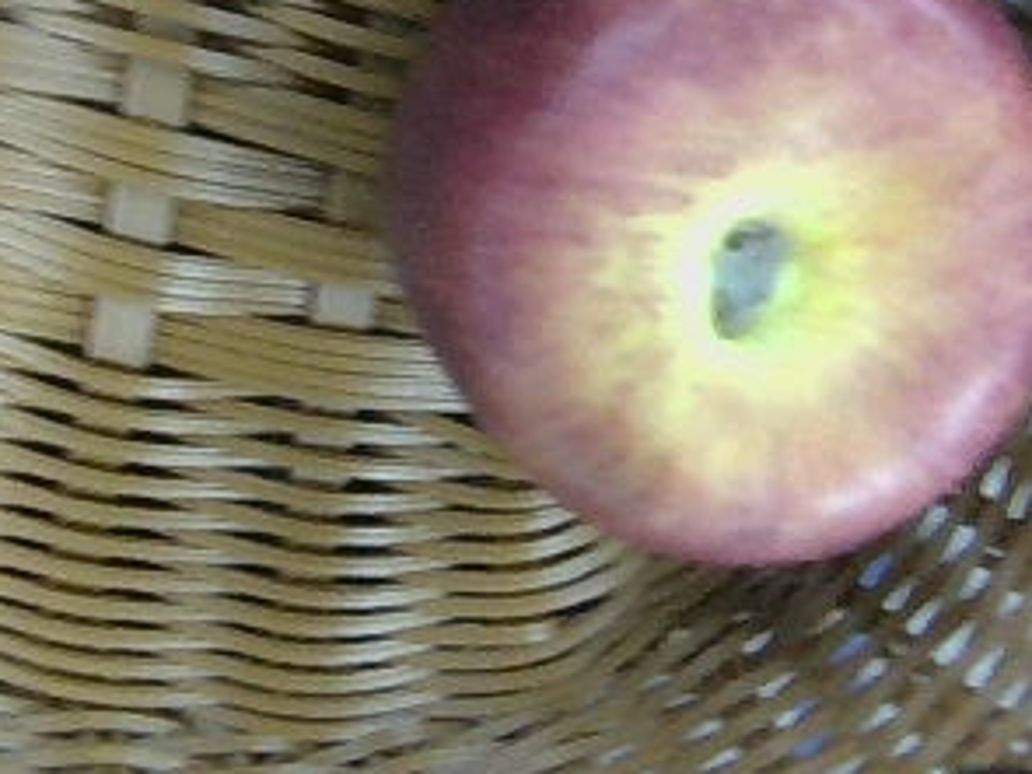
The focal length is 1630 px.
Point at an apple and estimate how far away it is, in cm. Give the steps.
Pixel: (743, 194)
Edges: (456, 381), (1015, 40)
Apparent span = √((1015 - 456)² + (381 - 40)²) = 655 px
Actual span ≈ 7.1 cm
Distance from the camera = focal length × actual span / apparent span = 1630 × 7.1 / 655 = 17.7 cm
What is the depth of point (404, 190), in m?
0.189
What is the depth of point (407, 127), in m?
0.190
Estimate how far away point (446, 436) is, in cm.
24.6
